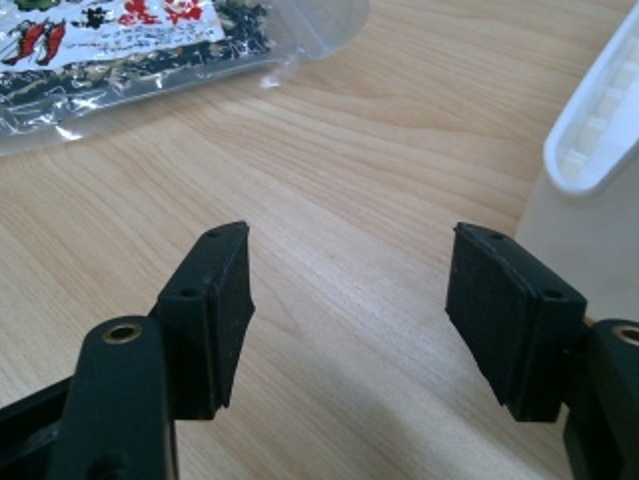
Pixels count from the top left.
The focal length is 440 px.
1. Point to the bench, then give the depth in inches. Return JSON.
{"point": [188, 179], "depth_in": 7.6}
